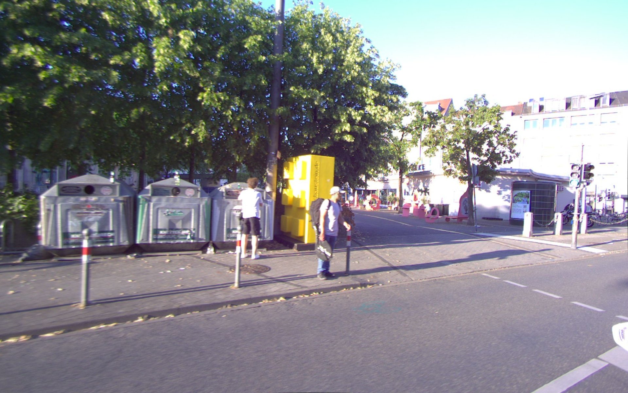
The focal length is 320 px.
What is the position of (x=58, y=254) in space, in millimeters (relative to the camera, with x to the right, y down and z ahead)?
(-5057, 1044, 6303)

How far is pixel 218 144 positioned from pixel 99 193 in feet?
16.2

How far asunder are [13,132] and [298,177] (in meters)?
6.62

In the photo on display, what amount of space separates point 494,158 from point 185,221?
19082 mm

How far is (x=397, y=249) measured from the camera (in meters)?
9.01

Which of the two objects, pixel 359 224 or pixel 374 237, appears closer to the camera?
pixel 374 237

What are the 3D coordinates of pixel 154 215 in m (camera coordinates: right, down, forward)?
(-3.43, 0.34, 6.83)

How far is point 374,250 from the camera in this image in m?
8.62

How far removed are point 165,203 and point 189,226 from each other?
0.68 m

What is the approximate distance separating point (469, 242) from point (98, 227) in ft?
35.5

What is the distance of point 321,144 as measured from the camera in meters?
9.47

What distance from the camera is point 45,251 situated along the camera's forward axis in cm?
634

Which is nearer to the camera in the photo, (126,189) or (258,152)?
(126,189)

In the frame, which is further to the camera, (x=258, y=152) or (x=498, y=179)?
(x=498, y=179)

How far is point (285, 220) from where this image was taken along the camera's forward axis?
363 inches

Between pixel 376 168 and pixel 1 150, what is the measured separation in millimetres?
9381

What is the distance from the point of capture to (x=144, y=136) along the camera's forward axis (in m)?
8.25

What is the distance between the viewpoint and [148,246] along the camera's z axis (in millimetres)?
6981

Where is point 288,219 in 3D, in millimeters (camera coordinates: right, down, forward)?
(-785, 576, 9249)

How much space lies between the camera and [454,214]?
2164cm

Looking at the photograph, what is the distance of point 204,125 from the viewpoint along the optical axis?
25.8 feet

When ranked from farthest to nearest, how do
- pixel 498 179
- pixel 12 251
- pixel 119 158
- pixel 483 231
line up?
pixel 498 179
pixel 483 231
pixel 119 158
pixel 12 251

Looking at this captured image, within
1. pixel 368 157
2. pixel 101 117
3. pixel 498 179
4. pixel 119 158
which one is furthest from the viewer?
pixel 498 179
